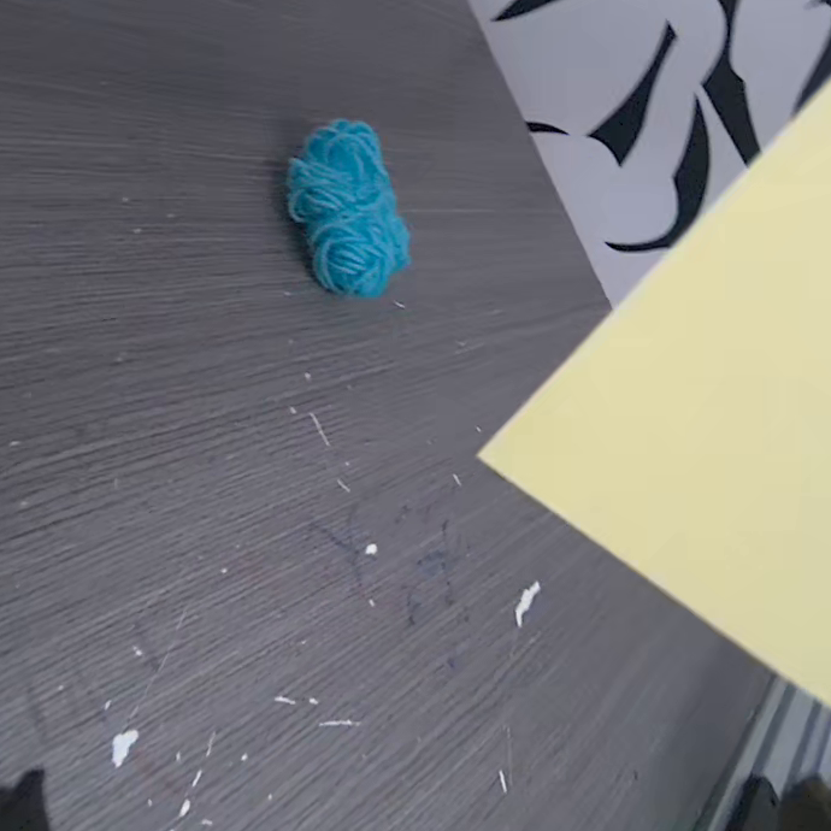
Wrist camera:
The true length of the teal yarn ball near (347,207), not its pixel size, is 0.090 m.
